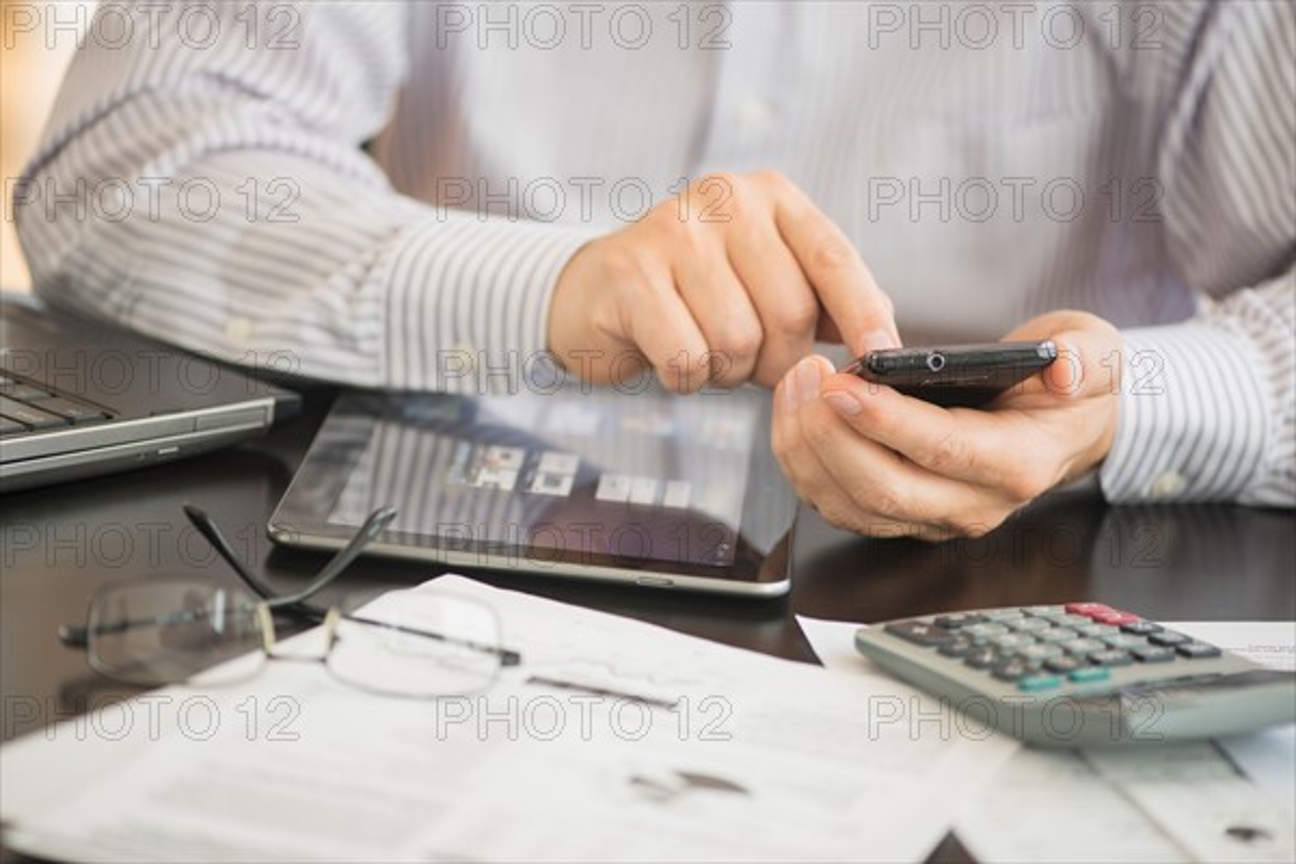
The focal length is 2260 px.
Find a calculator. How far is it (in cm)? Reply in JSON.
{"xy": [1081, 677], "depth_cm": 66.3}
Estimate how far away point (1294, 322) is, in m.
1.01
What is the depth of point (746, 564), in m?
0.77
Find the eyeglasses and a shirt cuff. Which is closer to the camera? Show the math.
Eyeglasses: pixel (249, 631), depth ≈ 66.0 cm
Shirt cuff: pixel (476, 303), depth ≈ 97.7 cm
Comparison: 66.0 < 97.7
Closer to the camera: eyeglasses
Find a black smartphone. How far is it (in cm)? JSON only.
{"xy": [955, 370], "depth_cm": 76.1}
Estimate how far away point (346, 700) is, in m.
0.64
